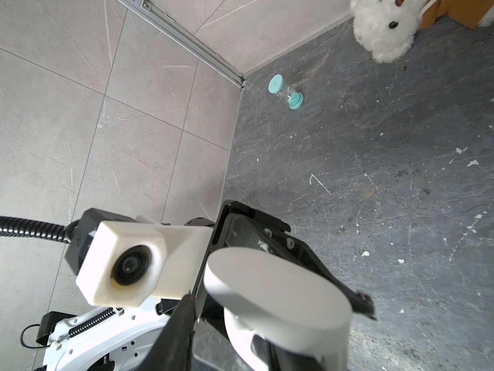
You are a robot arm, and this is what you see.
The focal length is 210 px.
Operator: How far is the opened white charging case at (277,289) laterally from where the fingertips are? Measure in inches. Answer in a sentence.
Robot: Taken left-right from the claw, the opened white charging case at (277,289) is located 0.7 inches right.
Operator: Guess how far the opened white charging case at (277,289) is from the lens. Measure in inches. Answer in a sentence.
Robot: The opened white charging case at (277,289) lies at roughly 2.9 inches from the camera.
